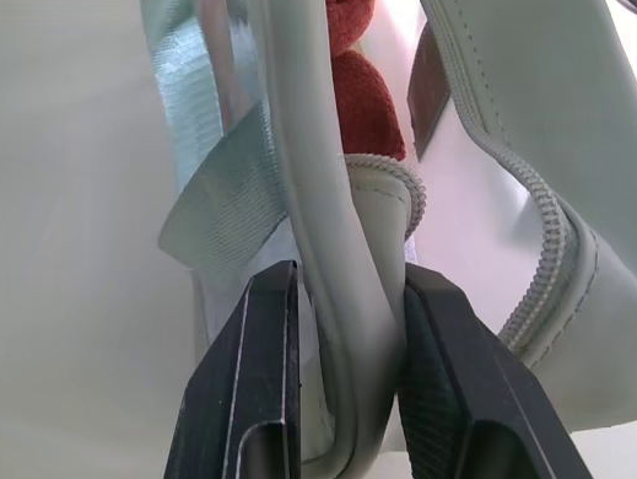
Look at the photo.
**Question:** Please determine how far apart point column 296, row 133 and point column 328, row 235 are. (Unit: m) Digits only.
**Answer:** 0.017

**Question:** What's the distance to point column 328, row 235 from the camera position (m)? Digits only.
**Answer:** 0.075

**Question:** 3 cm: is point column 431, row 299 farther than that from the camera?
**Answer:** yes

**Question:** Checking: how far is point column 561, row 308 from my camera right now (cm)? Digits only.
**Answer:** 8.5

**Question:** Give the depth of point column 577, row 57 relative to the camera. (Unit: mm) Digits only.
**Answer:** 116

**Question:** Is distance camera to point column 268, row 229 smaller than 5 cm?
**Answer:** no

